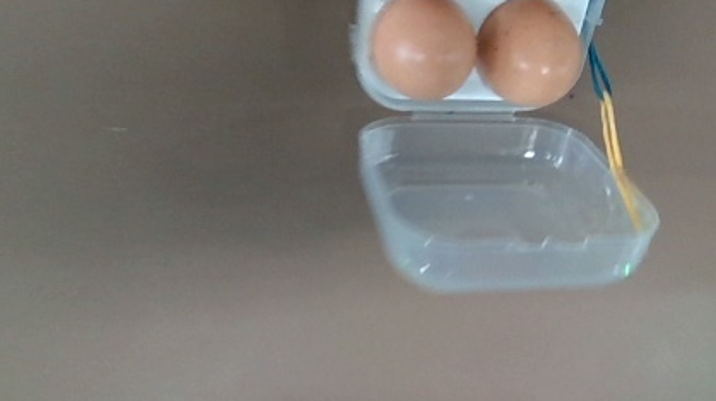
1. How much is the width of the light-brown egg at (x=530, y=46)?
4.5 cm
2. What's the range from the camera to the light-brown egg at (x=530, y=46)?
27.0 cm
